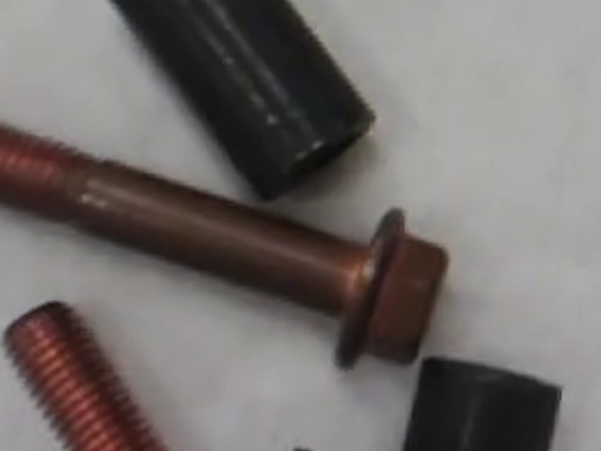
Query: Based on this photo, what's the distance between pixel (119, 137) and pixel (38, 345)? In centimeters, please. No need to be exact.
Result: 3 centimeters
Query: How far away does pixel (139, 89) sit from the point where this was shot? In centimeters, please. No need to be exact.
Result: 15 centimeters
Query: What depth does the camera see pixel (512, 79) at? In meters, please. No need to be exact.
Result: 0.15 meters
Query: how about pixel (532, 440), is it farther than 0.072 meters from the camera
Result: yes
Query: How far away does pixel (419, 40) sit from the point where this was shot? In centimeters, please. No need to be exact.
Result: 15 centimeters
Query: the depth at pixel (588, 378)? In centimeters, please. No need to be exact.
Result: 14 centimeters
